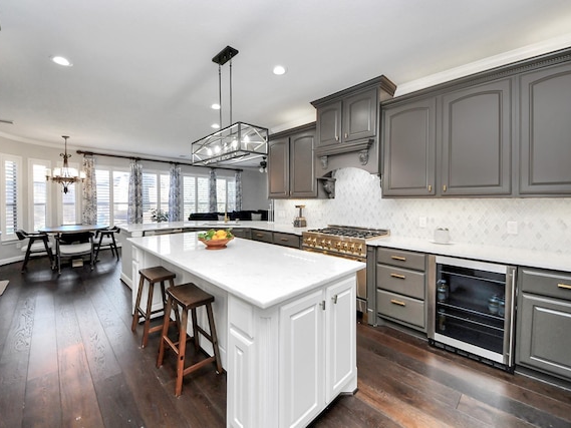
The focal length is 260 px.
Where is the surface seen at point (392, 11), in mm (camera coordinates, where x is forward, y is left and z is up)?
(1893, -754, 1437)

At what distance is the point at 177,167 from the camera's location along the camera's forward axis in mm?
7828

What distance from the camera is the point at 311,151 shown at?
381cm

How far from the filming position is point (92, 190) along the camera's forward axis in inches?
252

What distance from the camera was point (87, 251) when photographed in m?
5.01

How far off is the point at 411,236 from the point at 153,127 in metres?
4.57

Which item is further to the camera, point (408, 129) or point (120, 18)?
point (408, 129)

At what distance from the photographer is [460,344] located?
2.32 m

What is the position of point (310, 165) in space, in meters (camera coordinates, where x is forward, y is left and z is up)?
(3.84, -0.35, 0.70)

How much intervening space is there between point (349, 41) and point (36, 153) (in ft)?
23.3

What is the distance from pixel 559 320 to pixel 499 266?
18.1 inches

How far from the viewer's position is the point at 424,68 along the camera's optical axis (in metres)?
2.72

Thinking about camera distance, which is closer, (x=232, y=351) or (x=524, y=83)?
(x=232, y=351)

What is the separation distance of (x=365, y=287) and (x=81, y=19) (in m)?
3.41

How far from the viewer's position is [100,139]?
5.56m

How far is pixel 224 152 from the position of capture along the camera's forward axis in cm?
239

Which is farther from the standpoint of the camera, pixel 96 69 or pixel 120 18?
pixel 96 69

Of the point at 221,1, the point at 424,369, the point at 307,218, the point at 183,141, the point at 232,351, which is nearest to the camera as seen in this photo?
the point at 232,351

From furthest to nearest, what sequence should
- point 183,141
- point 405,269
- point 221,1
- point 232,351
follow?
point 183,141, point 405,269, point 221,1, point 232,351

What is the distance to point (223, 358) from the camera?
2.02 metres

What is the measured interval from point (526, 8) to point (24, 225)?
27.7 ft

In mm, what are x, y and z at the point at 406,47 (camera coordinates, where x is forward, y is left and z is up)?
(2343, -1054, 1458)

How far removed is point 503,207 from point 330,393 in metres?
2.33
